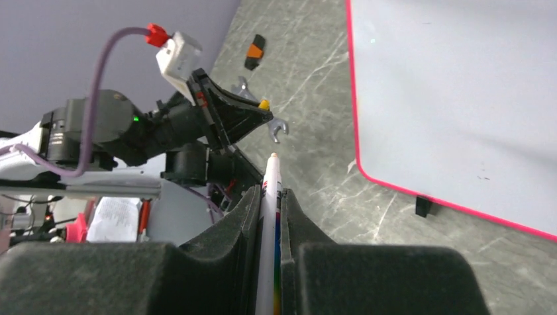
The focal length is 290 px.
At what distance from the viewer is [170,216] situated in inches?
32.13

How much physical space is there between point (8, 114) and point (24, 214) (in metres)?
0.41

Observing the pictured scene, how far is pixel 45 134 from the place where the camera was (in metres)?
0.36

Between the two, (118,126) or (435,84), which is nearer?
(435,84)

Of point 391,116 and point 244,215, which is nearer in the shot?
point 244,215

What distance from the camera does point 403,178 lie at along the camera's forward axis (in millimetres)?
345

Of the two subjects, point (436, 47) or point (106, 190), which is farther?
point (106, 190)

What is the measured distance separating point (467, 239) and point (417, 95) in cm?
17.6

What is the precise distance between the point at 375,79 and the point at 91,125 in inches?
11.73

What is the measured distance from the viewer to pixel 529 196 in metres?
0.25

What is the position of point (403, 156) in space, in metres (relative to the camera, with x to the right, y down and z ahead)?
(0.146, -0.001, 0.333)

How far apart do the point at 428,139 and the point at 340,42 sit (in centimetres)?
25.9

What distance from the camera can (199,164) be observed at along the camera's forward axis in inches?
21.23

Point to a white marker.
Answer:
(271,175)

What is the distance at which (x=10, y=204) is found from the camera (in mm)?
833

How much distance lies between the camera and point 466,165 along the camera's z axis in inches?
11.12

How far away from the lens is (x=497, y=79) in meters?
0.23

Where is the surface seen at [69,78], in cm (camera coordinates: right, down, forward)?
(-45.1, -17.1, 62.3)
